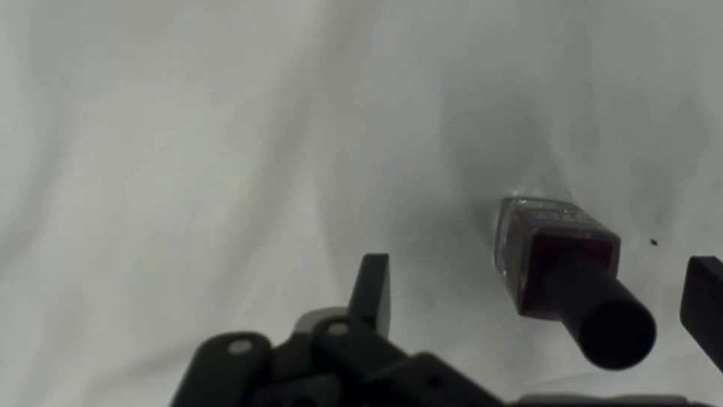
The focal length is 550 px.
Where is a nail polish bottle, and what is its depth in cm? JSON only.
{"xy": [556, 262], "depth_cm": 15.1}
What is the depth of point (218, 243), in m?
0.20
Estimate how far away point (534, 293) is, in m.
0.16
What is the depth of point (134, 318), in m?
0.20
